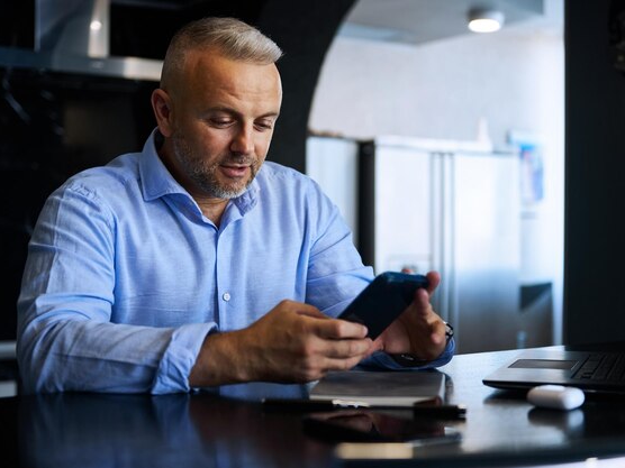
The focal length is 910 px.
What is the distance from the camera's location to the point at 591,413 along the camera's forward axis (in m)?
1.26

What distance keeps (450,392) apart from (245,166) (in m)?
0.66

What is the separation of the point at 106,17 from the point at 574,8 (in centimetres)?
179

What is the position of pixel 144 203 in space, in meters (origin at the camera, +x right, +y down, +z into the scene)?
(-0.34, -0.06, 1.86)

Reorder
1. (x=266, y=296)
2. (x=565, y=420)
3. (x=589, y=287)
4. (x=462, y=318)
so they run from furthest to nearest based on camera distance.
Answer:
(x=462, y=318)
(x=589, y=287)
(x=266, y=296)
(x=565, y=420)

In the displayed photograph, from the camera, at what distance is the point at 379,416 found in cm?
119

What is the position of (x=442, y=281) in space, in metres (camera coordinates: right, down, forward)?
(0.86, 0.31, 6.04)

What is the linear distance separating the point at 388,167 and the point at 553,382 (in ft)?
14.2

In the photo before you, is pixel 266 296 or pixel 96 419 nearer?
pixel 96 419

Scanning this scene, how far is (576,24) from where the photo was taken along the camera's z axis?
122 inches

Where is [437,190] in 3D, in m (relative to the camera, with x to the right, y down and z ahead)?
(0.83, -0.29, 6.04)

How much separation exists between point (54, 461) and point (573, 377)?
2.81 ft

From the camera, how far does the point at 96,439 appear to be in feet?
3.57

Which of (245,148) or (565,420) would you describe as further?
(245,148)

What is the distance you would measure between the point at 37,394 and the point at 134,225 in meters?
0.48

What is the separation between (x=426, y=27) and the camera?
19.3 feet

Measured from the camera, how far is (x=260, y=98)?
1.79 m

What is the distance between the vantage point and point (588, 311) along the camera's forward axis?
3.06 m

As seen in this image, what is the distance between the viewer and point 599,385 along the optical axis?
1.39 meters

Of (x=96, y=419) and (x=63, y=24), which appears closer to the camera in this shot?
(x=96, y=419)

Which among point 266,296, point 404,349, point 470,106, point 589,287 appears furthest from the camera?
point 470,106

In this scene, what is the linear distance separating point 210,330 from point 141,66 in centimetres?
236

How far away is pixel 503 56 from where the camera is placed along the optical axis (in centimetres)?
751
